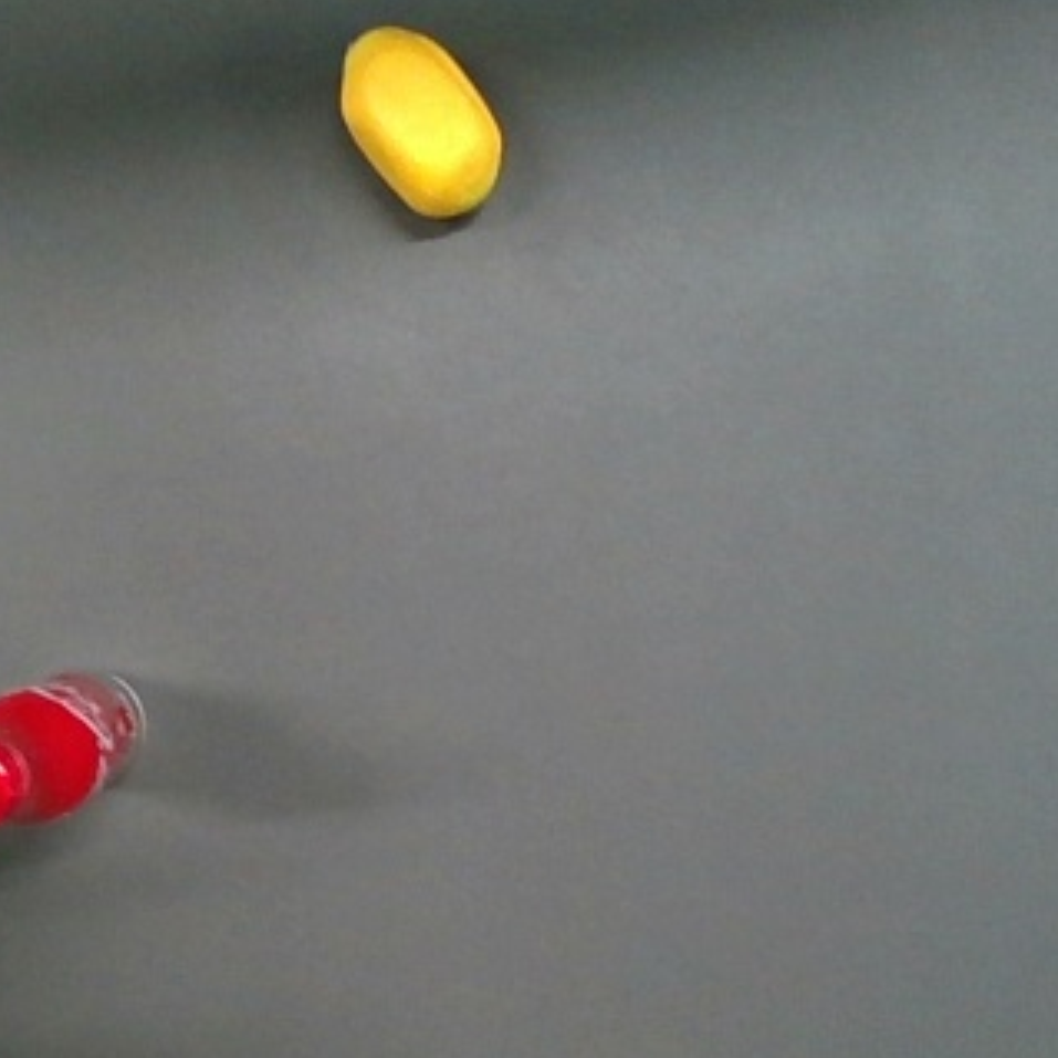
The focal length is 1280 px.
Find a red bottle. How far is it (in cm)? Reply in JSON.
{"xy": [44, 744], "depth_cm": 44.9}
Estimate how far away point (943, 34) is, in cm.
57.1
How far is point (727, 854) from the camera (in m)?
0.606
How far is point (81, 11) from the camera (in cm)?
56.4
